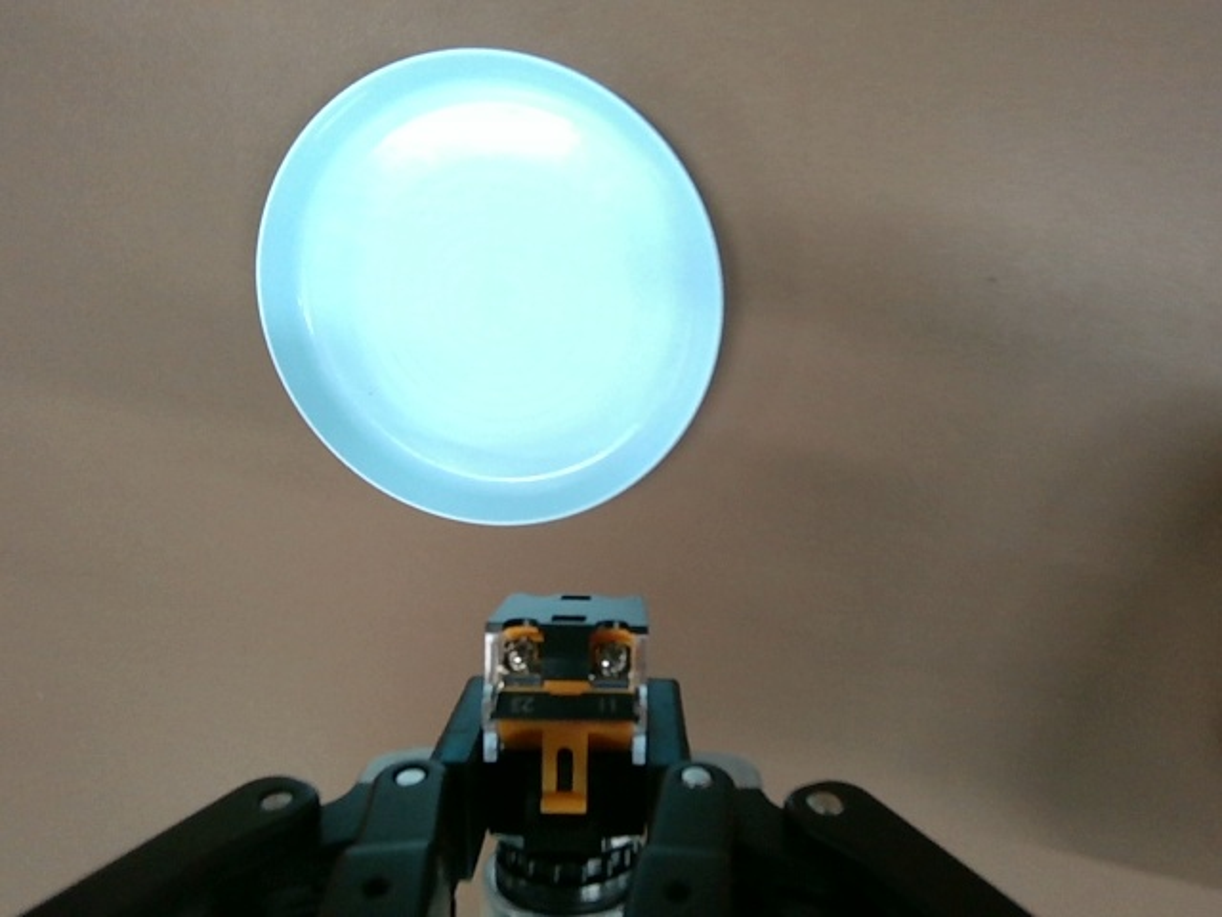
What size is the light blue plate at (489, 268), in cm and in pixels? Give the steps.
True size ≈ 18.5 cm
Opposite edges: (488, 50), (488, 522)
Size in the image = 522 − 50 = 472 px
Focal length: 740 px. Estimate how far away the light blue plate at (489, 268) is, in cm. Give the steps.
Distance = focal length × true size ÷ size in the image = 740 × 18.5 ÷ 472 = 29.0 cm
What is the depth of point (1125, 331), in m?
0.299
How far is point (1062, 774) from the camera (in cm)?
38.2
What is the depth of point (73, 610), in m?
0.378
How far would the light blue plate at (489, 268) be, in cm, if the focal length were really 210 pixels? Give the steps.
Distance = focal length × true size ÷ size in the image = 210 × 18.5 ÷ 472 = 8.2 cm
